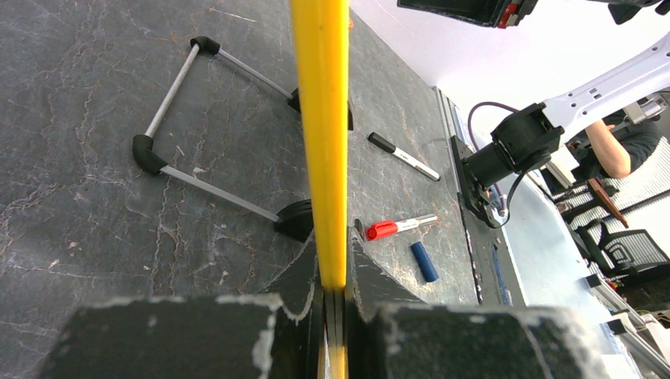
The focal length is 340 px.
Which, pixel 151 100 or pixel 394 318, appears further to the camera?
pixel 151 100

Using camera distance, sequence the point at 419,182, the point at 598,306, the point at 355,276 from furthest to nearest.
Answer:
the point at 598,306 → the point at 419,182 → the point at 355,276

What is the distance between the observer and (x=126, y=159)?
197mm

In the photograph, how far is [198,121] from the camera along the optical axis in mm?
250

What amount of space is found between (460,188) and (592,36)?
1.619 feet

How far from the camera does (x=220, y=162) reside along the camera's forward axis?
0.244m

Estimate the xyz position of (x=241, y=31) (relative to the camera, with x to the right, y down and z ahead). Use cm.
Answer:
(-10.4, -16.7, 35.6)

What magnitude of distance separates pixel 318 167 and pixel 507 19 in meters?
0.288

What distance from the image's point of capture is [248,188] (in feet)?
0.816

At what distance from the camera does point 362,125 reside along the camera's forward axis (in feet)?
1.413

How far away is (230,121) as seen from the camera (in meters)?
0.273

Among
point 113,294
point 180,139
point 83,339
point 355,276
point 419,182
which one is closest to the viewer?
point 83,339

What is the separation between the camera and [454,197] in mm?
515

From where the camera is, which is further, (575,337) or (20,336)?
(20,336)

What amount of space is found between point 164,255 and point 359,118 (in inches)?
11.95

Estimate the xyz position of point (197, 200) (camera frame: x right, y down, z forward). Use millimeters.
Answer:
(-90, 6, 215)

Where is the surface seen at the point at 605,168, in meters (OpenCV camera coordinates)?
(1.028, -0.088, 1.316)

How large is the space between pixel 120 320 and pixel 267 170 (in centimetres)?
24.3

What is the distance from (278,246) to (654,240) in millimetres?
4216

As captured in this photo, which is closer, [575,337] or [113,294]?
[575,337]

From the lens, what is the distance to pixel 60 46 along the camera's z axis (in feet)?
0.675

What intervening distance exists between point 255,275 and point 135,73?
0.161 metres

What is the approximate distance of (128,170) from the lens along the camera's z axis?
0.194 meters
